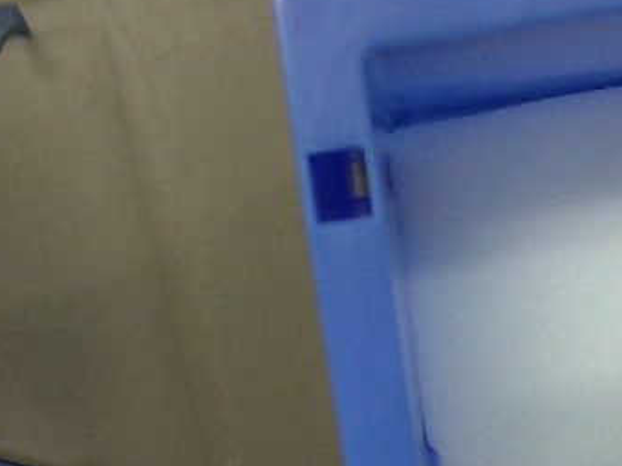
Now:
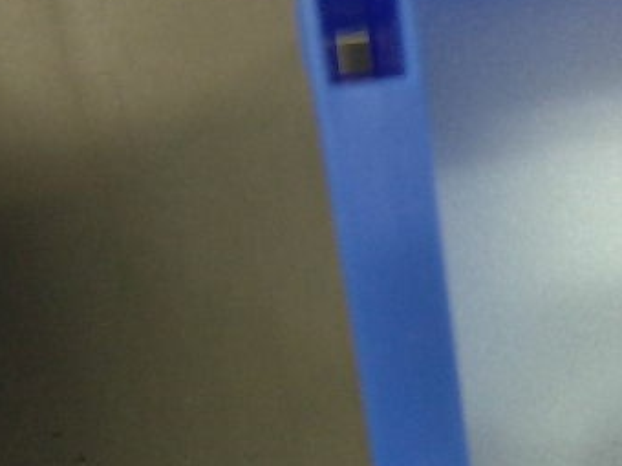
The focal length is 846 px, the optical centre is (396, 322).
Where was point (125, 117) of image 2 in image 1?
[179, 224]
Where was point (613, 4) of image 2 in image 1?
[588, 132]
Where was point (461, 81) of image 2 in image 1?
[460, 195]
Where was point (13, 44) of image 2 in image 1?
[90, 164]
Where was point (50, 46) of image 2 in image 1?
[120, 166]
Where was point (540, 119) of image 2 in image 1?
[528, 227]
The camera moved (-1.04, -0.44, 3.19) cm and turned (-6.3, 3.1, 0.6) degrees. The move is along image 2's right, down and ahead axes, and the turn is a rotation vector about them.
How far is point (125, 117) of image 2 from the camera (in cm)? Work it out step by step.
Same point in image 1: (179, 224)
Lens distortion: small
With the camera's turn undone = (179, 224) rotated by (6.3, -3.1, -0.6) degrees = (123, 128)
Disparity in y = 128 − 117 = 11 px
Pixels from centre = 128 − 322 = -194 px
Depth = (focal length × move down − pixels from centre × move ahead) / disparity = (846 × (-0.44) − (-194) × 3.19) / 11 = (-372.24 − (-618.86)) / 11 = 246.62 / 11 = 22.4 cm
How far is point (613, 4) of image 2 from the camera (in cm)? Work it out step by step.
Same point in image 1: (588, 132)
Lens distortion: small
With the camera's turn undone = (588, 132) rotated by (6.3, -3.1, -0.6) degrees = (543, 32)
Disparity in x = 543 − 613 = -70 px
Pixels from centre = 543 − 396 = 147 px
Depth = (focal length × move right − pixels from centre × move ahead) / disparity = (846 × (-1.04) − 147 × 3.19) / (-70) = (-879.84 − 468.93) / (-70) = -1348.77 / (-70) = 19.3 cm
